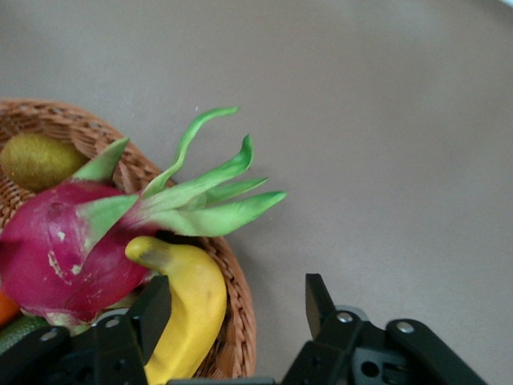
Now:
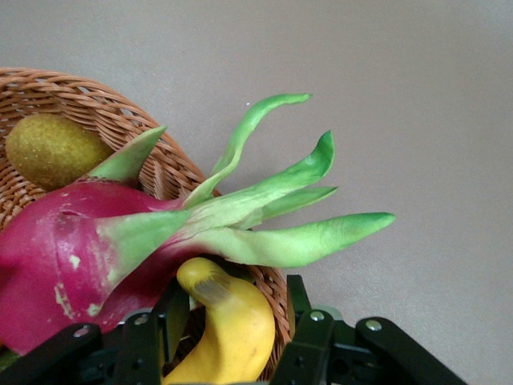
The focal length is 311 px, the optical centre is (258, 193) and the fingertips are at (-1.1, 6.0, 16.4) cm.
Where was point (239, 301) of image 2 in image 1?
[181, 260]
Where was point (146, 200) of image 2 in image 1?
[115, 193]
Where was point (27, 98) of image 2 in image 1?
[13, 121]
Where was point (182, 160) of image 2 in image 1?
[141, 160]
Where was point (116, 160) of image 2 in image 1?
[93, 165]
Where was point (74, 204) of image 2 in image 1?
[60, 197]
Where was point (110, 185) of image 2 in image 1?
[89, 184]
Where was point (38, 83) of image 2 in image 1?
[21, 109]
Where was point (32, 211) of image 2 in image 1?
[30, 203]
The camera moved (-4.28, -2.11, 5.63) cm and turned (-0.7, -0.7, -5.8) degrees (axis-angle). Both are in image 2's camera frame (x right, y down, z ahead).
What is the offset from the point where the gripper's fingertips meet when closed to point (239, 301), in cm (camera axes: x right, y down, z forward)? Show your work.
In image 1: (181, 260)
Lens distortion: small
Corrected for the turn = (181, 260) rotated by (0.7, 0.7, 5.8) degrees = (179, 248)
Shift in x = 179 - 239 = -60 px
Pixels from centre = 179 - 258 = -79 px
Depth = (focal length * move right - pixels from centre * move ahead) / shift = (311 * (-4.28) - (-79) * 5.63) / (-60) = (-1331.08 - (-444.77)) / (-60) = -886.31 / (-60) = 14.8 cm
Right of the camera = (x - centre x) * depth / focal length = (239 - 258) * 14.8 / 311 = -0.9 cm
Down from the camera = (y - centre y) * depth / focal length = (301 - 193) * 14.8 / 311 = 5.1 cm
Offset = (right, down, depth) - fingertips = (-0.9, 5.1, 14.8) - (-1.1, 6.0, 16.4) = (0.2, -0.9, -1.6) cm
Would closing now pinch that exact spot? yes
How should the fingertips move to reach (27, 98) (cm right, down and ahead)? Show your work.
In image 1: (13, 121)
Lens distortion: small
Corrected for the turn = (13, 121) rotated by (0.7, 0.7, 5.8) degrees = (27, 94)
Shift in y = 94 - 98 = -4 px, too small to triangulate
Depth by eye: about 22.4 cm
Right of the camera: about -16.8 cm
Down from the camera: about -7.0 cm
Offset = (right, down, depth) - fingertips = (-16.8, -7.0, 22.4) - (-1.1, 6.0, 16.4) = (-15.7, -13.0, 6.0) cm
Would closing now pinch that exact spot? no
